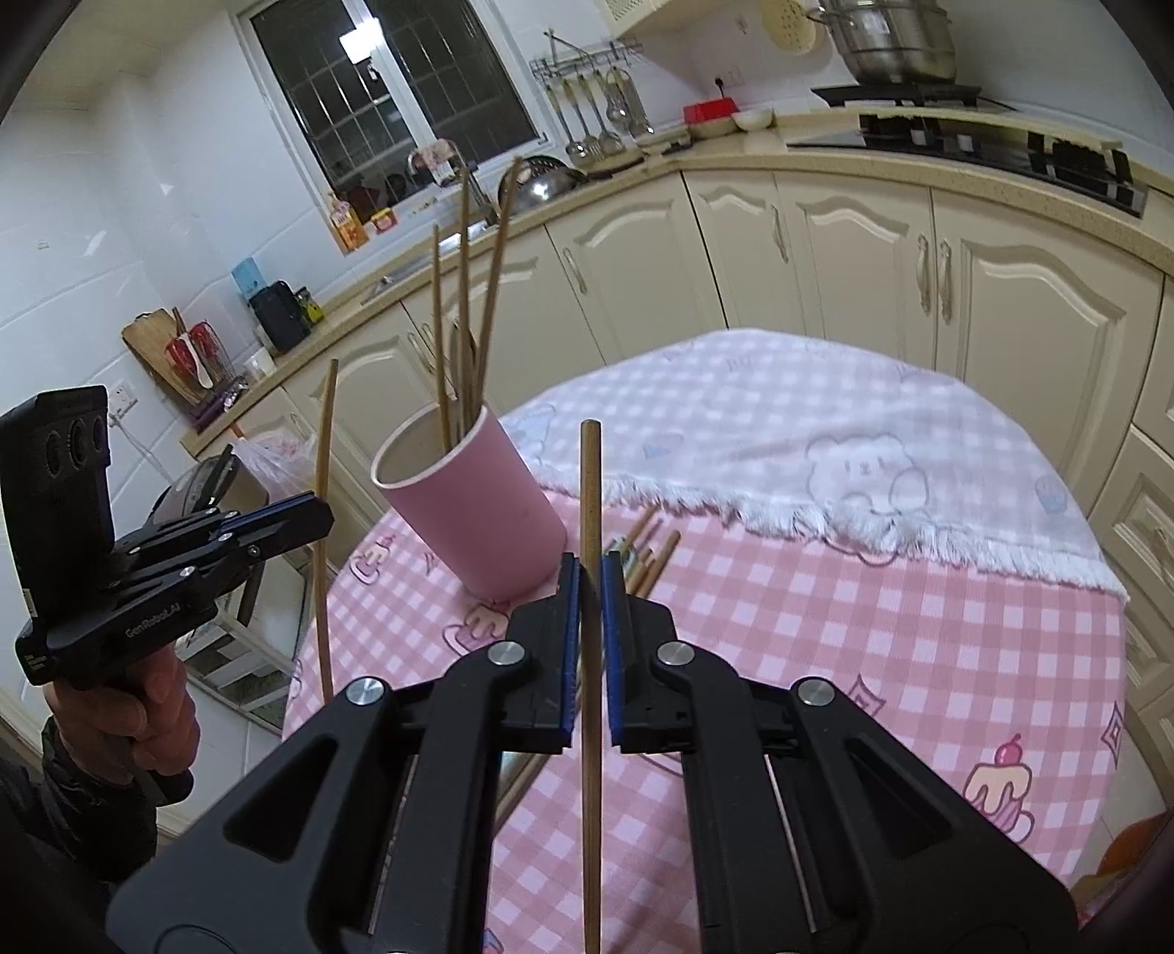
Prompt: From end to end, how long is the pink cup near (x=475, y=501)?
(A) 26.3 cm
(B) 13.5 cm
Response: B

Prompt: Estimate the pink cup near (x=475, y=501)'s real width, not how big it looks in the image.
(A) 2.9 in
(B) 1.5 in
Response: A

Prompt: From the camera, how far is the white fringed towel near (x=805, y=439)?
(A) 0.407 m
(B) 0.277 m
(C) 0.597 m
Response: B

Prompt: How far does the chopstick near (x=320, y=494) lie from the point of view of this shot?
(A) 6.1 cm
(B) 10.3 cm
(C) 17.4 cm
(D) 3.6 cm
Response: C

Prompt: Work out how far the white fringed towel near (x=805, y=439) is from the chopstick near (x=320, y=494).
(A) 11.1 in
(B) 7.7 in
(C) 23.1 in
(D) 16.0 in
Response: A

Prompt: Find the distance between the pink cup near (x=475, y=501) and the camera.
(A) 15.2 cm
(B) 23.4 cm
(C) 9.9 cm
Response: B

